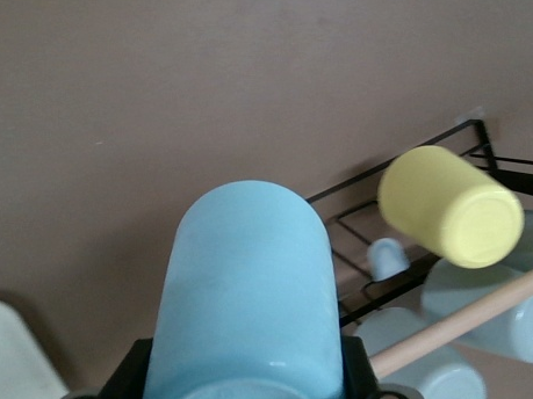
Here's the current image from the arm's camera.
If this image were mirrored top-to-bottom, would the blue cup at (244, 384) then be to the right or left of the yellow cup at (443, 202)? Format: JSON
=> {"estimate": "left"}
If the image is cropped to the columns between its left edge and the blue cup at (244, 384)'s center, is the yellow cup at (443, 202)'s center inside the crop? Format: JSON
=> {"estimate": "no"}
